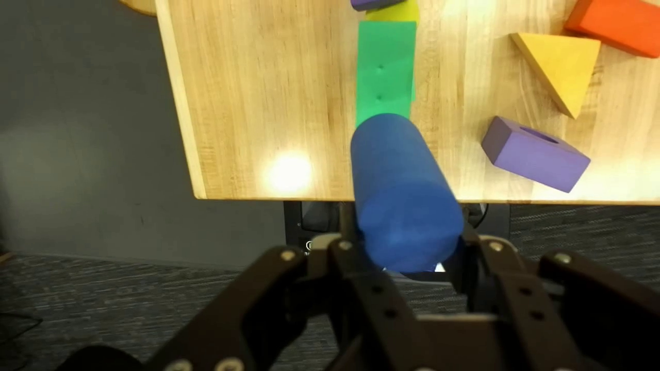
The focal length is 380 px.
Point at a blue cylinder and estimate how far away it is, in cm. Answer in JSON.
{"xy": [397, 174], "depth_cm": 14.3}
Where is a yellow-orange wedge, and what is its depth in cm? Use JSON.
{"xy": [561, 67], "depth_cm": 35.6}
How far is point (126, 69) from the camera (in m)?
1.658
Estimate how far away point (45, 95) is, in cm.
181.7
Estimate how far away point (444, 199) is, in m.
0.138
